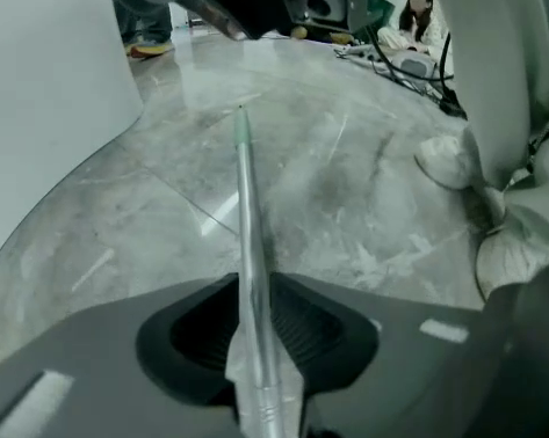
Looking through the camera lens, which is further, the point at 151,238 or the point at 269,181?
the point at 269,181

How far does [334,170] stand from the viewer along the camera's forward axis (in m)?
0.194

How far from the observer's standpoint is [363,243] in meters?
0.154

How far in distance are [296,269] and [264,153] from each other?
0.444 feet

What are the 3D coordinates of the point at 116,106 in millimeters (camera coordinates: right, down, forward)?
(-247, -171, 174)

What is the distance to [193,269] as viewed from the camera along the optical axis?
132 millimetres

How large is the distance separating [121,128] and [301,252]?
325mm

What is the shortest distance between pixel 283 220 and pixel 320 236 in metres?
0.036

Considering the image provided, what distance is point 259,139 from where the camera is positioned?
20.9 cm

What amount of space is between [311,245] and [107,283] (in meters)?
0.186

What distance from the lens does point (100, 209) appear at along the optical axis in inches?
5.69

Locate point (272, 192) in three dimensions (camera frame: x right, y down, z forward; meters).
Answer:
(-0.002, -0.026, 0.174)

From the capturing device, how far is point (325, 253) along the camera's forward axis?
0.149 metres

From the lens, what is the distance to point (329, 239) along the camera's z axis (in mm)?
156

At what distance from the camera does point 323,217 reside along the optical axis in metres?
0.165

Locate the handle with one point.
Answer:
(248, 209)

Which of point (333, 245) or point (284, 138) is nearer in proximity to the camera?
point (333, 245)
